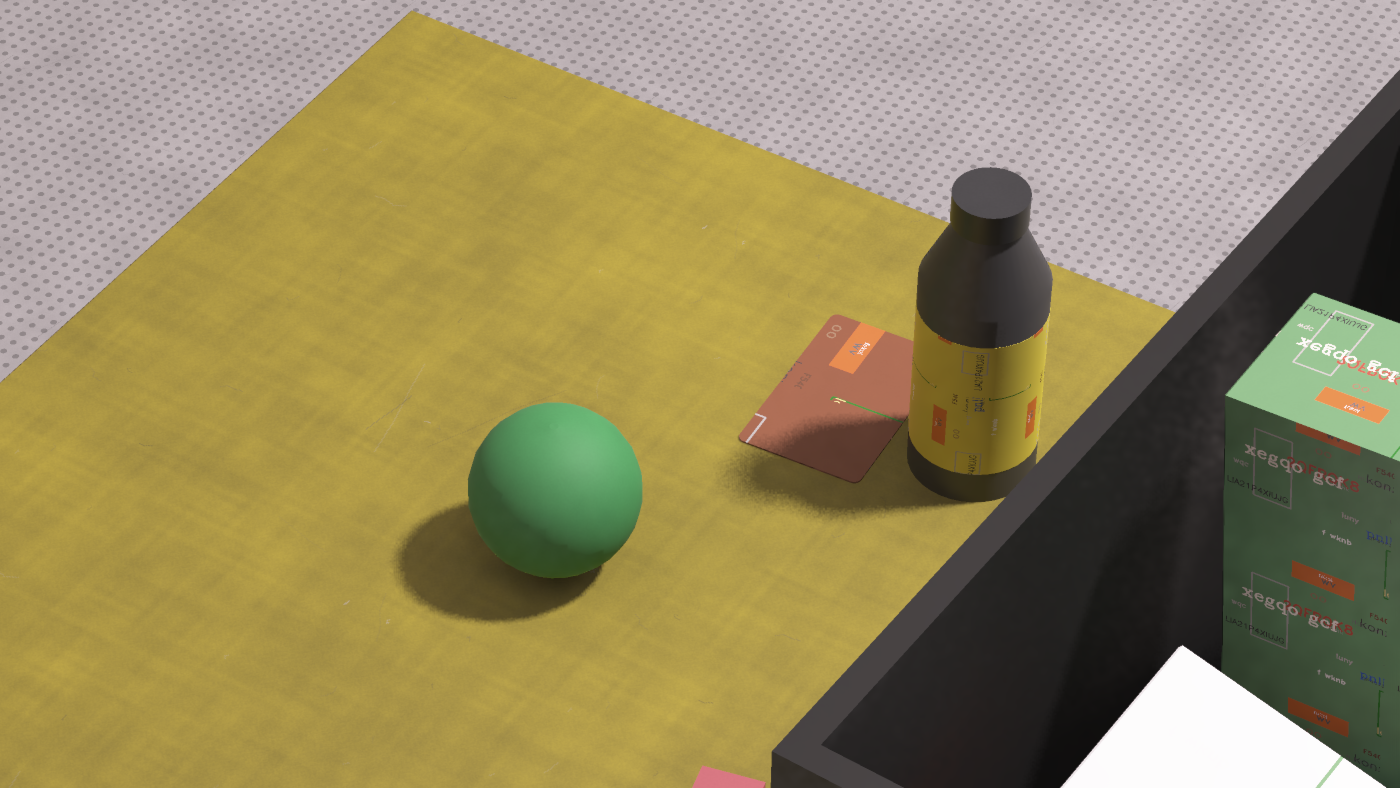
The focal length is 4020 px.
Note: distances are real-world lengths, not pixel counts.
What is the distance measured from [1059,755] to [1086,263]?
60.19 inches

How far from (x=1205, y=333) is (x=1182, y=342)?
15 mm

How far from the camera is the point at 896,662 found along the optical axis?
120.9cm

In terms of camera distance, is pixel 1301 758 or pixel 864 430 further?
pixel 864 430

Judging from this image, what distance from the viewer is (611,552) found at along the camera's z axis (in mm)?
1519

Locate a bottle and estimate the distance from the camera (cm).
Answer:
(980, 343), 151.8 cm

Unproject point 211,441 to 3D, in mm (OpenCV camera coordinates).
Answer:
(-194, 19, 1595)

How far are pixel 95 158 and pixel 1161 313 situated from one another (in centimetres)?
145.5

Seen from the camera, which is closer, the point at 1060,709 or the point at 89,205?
the point at 1060,709

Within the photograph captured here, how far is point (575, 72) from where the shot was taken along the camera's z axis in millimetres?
3039

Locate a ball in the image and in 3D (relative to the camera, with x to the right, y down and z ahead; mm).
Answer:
(555, 490), at (-54, 36, 1496)

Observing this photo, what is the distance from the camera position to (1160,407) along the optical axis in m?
1.32

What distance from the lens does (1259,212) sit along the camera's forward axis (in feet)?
9.60

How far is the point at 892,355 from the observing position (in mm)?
1635

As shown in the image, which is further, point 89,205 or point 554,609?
point 89,205

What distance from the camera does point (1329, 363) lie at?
1.31m

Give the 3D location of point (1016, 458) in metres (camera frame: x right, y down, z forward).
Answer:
(0.123, 0.025, 1.565)

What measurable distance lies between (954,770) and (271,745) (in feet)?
0.99

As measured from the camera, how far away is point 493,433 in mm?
1518
